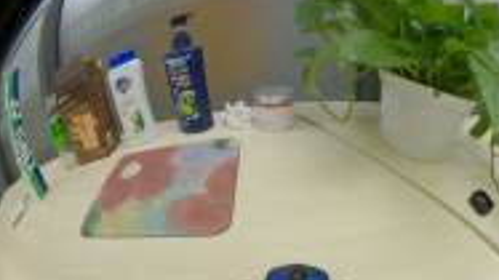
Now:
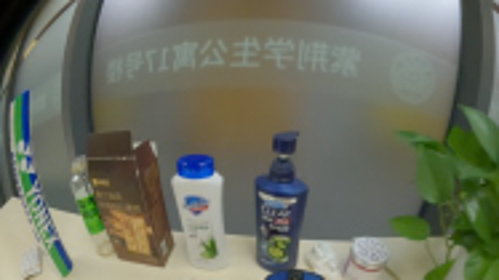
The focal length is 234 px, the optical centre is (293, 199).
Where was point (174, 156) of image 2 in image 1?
hidden
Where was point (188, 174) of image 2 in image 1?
[116, 65]
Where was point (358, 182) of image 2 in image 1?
[278, 57]
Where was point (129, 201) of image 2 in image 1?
[81, 102]
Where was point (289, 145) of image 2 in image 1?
[182, 19]
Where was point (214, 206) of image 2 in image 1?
[136, 83]
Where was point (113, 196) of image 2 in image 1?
[71, 104]
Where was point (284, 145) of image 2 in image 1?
[178, 20]
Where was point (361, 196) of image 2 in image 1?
[285, 70]
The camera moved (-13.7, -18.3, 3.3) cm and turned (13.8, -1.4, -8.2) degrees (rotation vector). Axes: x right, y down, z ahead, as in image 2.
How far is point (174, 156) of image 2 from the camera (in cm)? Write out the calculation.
Same point in image 1: hidden, so can't triangulate
Depth ≈ 48.7 cm
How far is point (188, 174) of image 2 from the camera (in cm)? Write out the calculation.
Same point in image 1: (116, 65)
Lens distortion: too large to triangulate
Depth ≈ 30.2 cm
